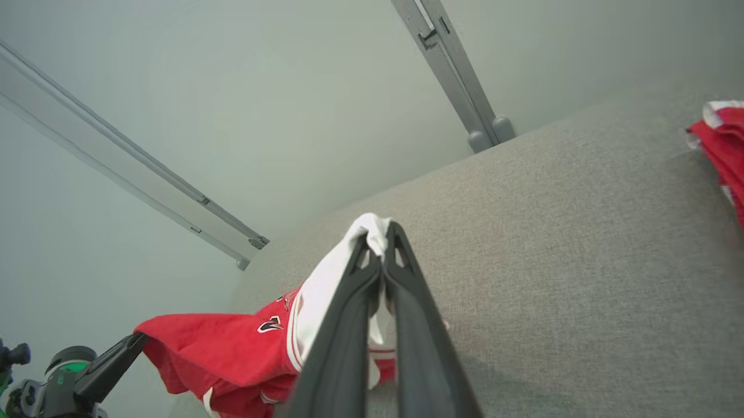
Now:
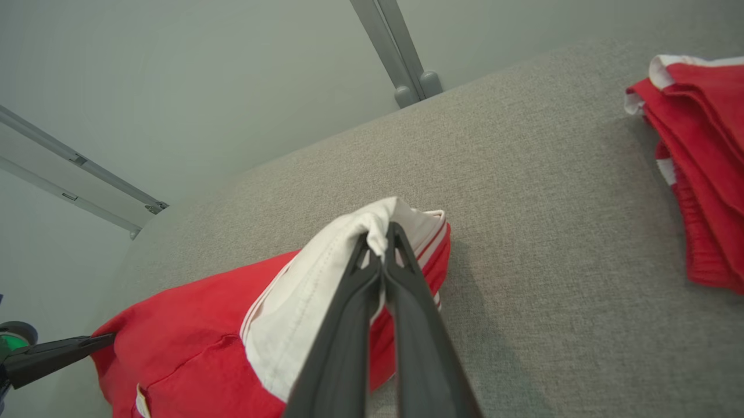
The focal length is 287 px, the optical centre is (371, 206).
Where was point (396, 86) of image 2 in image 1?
[470, 131]
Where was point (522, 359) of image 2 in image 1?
[608, 351]
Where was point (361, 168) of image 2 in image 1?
[450, 202]
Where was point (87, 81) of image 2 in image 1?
[221, 140]
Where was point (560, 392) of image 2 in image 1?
[643, 377]
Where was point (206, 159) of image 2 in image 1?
[302, 199]
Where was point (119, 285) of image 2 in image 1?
[241, 299]
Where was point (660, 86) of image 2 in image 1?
[713, 126]
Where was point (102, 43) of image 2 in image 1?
[236, 112]
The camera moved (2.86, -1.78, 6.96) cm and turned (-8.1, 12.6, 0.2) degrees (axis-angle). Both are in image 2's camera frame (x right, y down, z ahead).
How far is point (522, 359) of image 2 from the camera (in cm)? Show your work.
Same point in image 1: (608, 351)
Lens distortion: too large to triangulate
Depth by eye ≈ 15.6 cm
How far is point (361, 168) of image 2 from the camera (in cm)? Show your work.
Same point in image 1: (450, 202)
Lens distortion: small
Corrected for the turn = (450, 202) rotated by (8.1, -12.6, -0.2) degrees = (385, 162)
Disparity in x = 385 - 361 = 24 px
Pixels from centre = 385 - 371 = 14 px
Depth = (focal length × move right - pixels from centre × move ahead) / disparity = (287 × 2.86 - 14 × 6.96) / 24 = (820.82 - 97.44) / 24 = 723.38 / 24 = 30.1 cm
